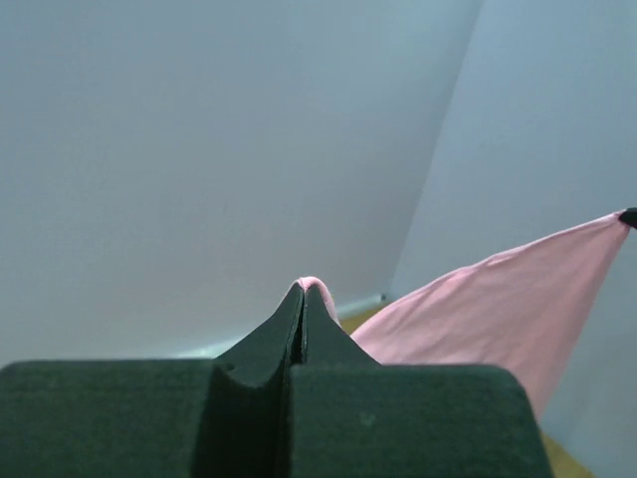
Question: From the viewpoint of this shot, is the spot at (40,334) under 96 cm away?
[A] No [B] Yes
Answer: B

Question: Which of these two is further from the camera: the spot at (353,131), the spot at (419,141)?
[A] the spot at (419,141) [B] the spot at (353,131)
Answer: A

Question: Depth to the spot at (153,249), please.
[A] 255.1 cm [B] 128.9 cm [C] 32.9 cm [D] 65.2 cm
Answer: D

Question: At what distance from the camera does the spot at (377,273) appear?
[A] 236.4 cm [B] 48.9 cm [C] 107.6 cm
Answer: C

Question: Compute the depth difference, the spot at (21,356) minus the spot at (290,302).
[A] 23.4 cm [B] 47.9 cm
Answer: B

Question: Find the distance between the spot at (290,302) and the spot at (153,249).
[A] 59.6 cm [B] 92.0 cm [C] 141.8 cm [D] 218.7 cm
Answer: A

